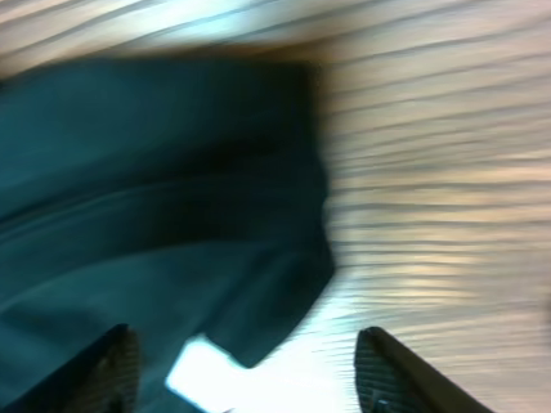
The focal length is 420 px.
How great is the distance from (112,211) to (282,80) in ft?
0.281

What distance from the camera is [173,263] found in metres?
0.172

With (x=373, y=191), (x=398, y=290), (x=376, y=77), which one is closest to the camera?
(x=376, y=77)

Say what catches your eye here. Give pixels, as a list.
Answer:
- label (205, 377)

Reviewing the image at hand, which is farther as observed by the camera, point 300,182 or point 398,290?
point 398,290

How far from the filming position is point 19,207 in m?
0.168

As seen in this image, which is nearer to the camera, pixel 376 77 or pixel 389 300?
pixel 376 77

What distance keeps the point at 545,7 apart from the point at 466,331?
5.61 inches

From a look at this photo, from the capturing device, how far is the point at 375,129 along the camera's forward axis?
16.3 cm

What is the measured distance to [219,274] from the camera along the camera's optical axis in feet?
0.575

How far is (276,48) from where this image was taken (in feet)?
0.493

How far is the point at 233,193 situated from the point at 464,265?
108 millimetres

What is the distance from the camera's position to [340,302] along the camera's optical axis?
20.3 centimetres

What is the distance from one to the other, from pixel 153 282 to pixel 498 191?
0.147 m

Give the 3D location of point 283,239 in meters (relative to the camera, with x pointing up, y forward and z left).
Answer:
(-0.014, 0.176, -0.003)

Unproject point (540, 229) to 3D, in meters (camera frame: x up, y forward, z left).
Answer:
(-0.010, 0.182, -0.110)

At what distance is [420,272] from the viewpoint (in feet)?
0.635

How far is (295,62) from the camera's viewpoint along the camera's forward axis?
0.500ft
